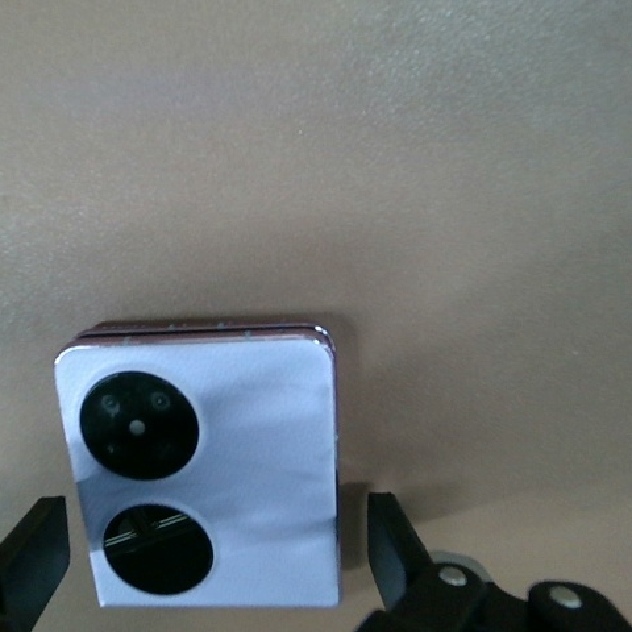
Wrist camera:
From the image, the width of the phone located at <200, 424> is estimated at 70mm.
